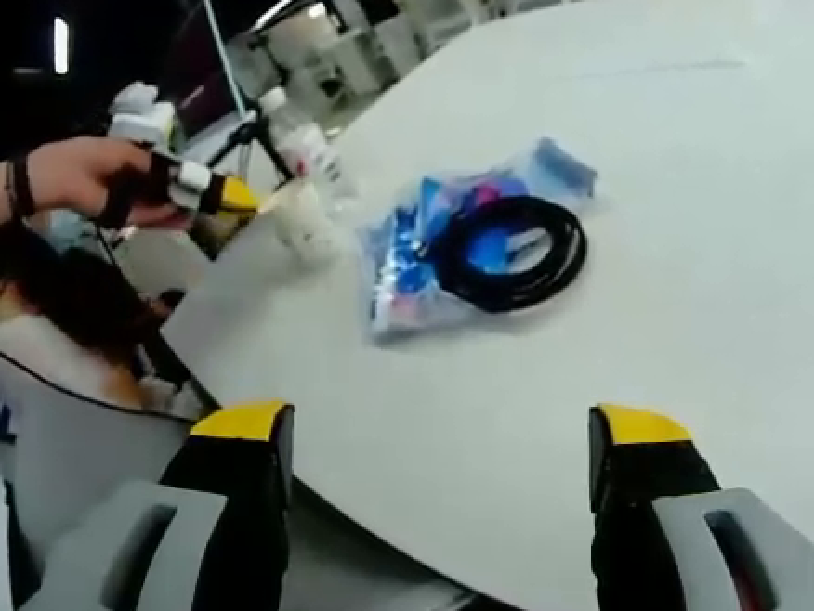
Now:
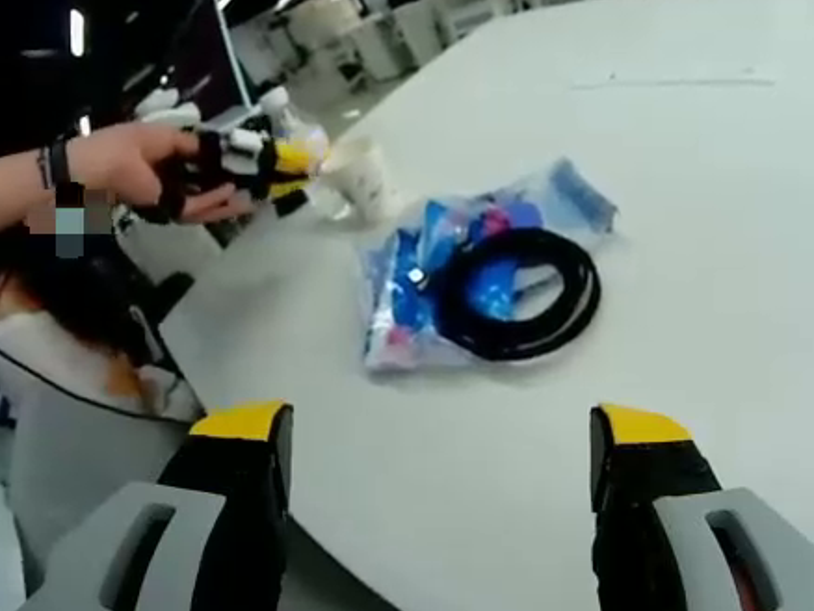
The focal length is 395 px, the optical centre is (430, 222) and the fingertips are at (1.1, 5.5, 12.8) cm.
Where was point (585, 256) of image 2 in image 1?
[570, 216]
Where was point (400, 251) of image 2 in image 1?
[398, 228]
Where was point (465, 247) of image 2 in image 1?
[460, 216]
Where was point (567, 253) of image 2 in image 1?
[554, 215]
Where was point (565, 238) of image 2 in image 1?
[551, 203]
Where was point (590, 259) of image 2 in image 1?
[575, 218]
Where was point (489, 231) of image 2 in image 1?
[481, 201]
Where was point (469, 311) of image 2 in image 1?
[468, 270]
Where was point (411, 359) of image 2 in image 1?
[416, 318]
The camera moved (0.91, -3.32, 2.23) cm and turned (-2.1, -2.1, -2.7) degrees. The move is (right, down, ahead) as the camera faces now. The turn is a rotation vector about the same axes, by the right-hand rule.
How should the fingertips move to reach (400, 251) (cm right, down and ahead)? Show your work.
In image 1: (398, 228)
Lens distortion: small
With the camera's turn undone = (398, 228) rotated by (2.1, 2.1, 2.7) degrees = (413, 212)
Shift in y = 212 - 251 = -39 px
Pixels from centre = 212 - 222 = -10 px
Depth = (focal length * move down - pixels from centre * move ahead) / shift = (395 * (-3.32) - (-10) * 2.23) / (-39) = (-1311.4 - (-22.3)) / (-39) = -1289.1 / (-39) = 33.1 cm
Right of the camera = (x - centre x) * depth / focal length = (400 - 430) * 33.1 / 395 = -2.5 cm
Down from the camera = (y - centre y) * depth / focal length = (251 - 222) * 33.1 / 395 = 2.4 cm
From the fingertips = (right, down, depth) - fingertips = (-2.5, 2.4, 33.1) - (1.1, 5.5, 12.8) = (-3.6, -3.1, 20.3) cm
Between the fingers? no
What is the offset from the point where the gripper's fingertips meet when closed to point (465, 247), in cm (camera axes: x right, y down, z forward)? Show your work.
In image 1: (460, 216)
Lens distortion: small
With the camera's turn undone = (460, 216) rotated by (2.1, 2.1, 2.7) degrees = (475, 203)
Shift in y = 203 - 247 = -44 px
Pixels from centre = 203 - 222 = -19 px
Depth = (focal length * move down - pixels from centre * move ahead) / shift = (395 * (-3.32) - (-19) * 2.23) / (-44) = (-1311.4 - (-42.37)) / (-44) = -1269.03 / (-44) = 28.8 cm
Right of the camera = (x - centre x) * depth / focal length = (465 - 430) * 28.8 / 395 = 2.6 cm
Down from the camera = (y - centre y) * depth / focal length = (247 - 222) * 28.8 / 395 = 1.8 cm
From the fingertips = (right, down, depth) - fingertips = (2.6, 1.8, 28.8) - (1.1, 5.5, 12.8) = (1.5, -3.7, 16.0) cm
Between the fingers? no
